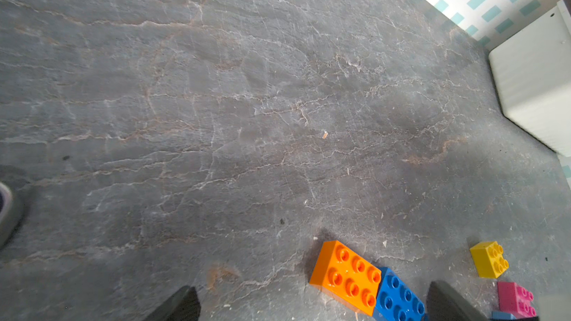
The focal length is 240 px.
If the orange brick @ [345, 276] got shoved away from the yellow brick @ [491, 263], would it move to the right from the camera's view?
no
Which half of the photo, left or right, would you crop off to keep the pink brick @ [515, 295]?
left
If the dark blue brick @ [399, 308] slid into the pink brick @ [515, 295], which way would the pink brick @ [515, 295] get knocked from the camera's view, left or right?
right
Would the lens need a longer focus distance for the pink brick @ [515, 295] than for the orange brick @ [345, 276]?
yes
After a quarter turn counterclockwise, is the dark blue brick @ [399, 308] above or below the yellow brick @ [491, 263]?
below
